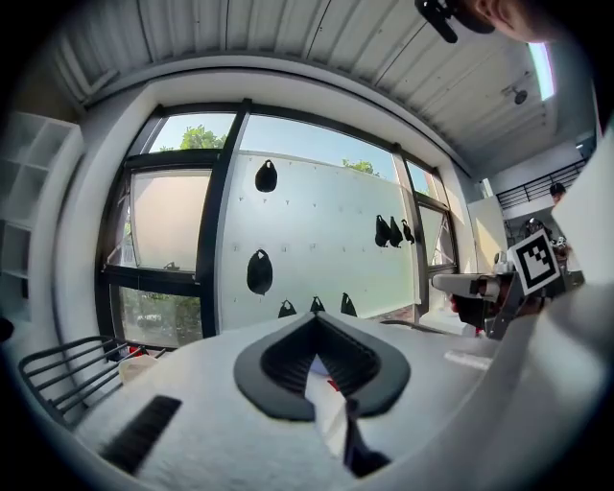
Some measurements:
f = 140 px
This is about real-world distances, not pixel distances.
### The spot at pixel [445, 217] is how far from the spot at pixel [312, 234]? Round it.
~197cm

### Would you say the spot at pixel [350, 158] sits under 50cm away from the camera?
no

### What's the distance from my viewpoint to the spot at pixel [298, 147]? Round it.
I'd say 106cm.

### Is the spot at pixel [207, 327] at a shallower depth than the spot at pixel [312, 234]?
yes

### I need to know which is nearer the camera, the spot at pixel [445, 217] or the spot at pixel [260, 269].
the spot at pixel [260, 269]

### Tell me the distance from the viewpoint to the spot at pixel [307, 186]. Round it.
Estimated at 102cm.

